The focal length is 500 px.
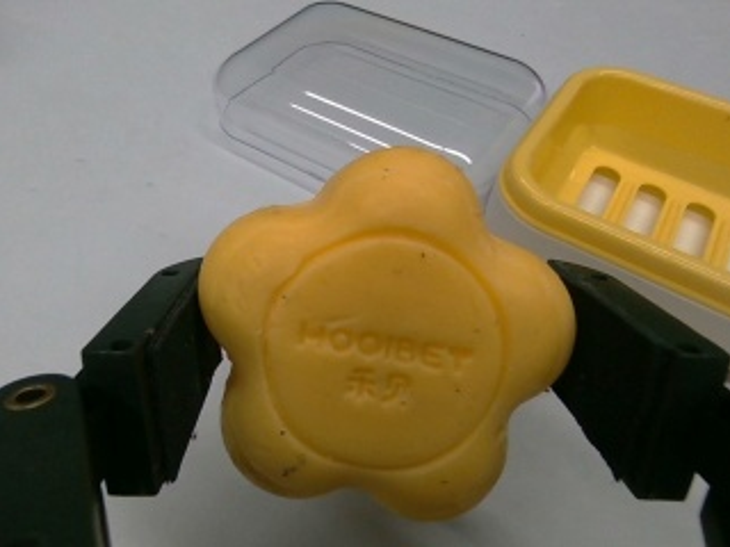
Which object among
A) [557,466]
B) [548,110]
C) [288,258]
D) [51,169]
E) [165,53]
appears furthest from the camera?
[165,53]

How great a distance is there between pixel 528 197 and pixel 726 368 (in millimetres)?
92

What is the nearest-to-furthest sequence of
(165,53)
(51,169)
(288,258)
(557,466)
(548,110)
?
(288,258), (557,466), (548,110), (51,169), (165,53)

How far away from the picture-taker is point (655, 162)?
20.0cm

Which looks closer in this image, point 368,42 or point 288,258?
point 288,258

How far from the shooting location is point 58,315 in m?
0.160

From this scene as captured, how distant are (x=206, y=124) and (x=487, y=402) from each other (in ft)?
0.637

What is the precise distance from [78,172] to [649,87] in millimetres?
229

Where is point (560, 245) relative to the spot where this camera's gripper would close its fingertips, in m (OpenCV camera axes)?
(0.056, -0.015, 0.040)

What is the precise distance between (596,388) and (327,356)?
0.044 meters

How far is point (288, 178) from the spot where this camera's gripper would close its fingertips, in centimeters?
10.7

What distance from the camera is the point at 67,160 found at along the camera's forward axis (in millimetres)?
205

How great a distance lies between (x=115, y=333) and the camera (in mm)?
68

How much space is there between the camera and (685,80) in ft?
0.854

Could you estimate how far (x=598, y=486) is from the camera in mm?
138

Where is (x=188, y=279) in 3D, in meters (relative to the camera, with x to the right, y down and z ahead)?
(-0.031, 0.001, 0.084)

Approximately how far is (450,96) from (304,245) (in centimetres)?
19.7

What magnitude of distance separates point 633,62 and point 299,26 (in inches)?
7.10

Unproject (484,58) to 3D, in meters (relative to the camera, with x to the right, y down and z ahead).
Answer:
(0.063, -0.114, 0.265)

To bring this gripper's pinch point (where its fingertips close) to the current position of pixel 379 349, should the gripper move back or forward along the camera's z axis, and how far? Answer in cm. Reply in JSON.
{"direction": "back", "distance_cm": 4.1}

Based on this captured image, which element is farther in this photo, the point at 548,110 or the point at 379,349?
the point at 548,110

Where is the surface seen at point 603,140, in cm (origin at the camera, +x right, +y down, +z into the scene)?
(9.6, -5.4, 20.6)

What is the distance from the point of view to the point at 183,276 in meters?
0.085

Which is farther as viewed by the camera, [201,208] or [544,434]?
[201,208]

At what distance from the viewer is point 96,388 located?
6.4cm

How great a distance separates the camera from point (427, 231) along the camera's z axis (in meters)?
0.068

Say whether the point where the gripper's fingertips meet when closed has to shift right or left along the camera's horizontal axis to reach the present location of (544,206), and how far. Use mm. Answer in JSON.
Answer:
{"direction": "right", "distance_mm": 51}
